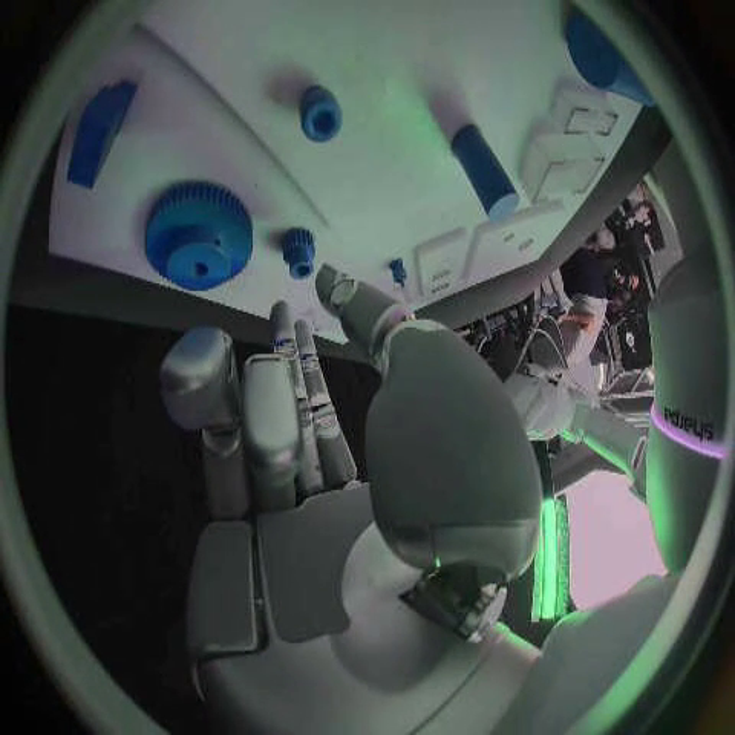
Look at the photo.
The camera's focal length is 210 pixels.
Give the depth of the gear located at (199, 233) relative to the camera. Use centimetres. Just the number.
7.3
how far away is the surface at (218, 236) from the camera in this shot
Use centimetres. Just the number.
8.0
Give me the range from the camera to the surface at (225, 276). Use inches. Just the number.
3.9
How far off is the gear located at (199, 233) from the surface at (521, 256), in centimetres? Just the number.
35.4
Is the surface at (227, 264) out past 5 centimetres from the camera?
yes
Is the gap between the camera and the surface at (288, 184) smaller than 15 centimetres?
yes
